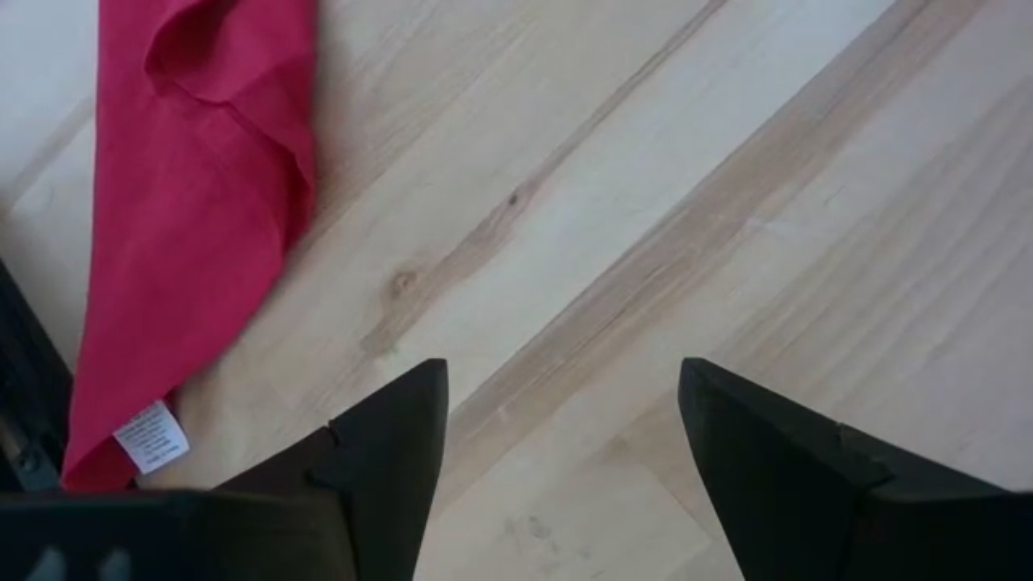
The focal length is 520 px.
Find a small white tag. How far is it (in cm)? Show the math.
Pixel: (152, 438)
Edges: (130, 454), (177, 423)
Apparent span = sqrt((177 - 130)^2 + (454 - 423)^2) = 56 px
Actual span: about 2.6 cm
Distance = focal length * actual span / apparent span = 520 * 2.6 / 56 = 24.1 cm
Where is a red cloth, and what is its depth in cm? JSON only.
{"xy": [205, 175], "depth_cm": 23.0}
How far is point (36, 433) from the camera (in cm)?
23.1
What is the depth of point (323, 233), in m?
0.23
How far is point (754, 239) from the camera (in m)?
0.18
